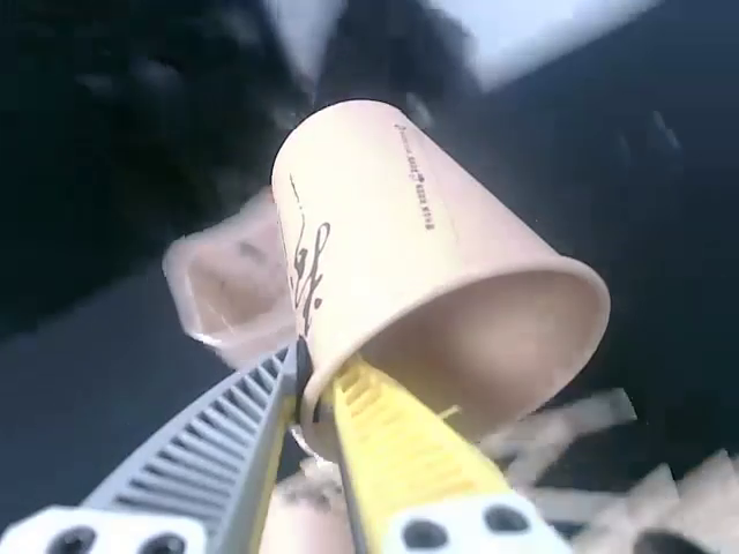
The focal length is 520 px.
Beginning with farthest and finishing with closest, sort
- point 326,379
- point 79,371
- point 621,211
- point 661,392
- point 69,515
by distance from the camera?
1. point 79,371
2. point 621,211
3. point 661,392
4. point 326,379
5. point 69,515

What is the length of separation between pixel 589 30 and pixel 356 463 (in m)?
0.70

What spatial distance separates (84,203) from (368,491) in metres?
0.68

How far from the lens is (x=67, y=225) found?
0.65 meters

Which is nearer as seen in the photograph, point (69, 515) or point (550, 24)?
point (69, 515)

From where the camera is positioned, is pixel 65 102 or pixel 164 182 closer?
pixel 65 102

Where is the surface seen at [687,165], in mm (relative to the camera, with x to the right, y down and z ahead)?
(295, -93, 471)

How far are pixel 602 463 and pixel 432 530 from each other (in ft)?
1.04

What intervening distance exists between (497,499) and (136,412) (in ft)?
1.50

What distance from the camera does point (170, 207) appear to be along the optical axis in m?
0.73

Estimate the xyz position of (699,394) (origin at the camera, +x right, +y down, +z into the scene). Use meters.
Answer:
(0.229, 0.083, 0.352)

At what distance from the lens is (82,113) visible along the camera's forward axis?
2.083 feet

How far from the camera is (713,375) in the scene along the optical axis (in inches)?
14.06

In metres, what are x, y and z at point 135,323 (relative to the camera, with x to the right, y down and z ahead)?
(-0.227, 0.055, 0.541)

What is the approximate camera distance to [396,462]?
0.299ft

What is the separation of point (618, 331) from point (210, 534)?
0.39 meters

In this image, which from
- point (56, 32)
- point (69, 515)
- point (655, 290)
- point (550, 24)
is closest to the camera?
point (69, 515)

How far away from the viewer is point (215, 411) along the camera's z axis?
0.10 metres

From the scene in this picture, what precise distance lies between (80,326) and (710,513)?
56.9 cm

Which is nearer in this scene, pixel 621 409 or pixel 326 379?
pixel 326 379

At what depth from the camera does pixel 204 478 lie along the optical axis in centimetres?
8.5

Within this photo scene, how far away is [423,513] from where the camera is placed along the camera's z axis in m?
0.07

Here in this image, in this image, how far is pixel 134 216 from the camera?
2.305 feet
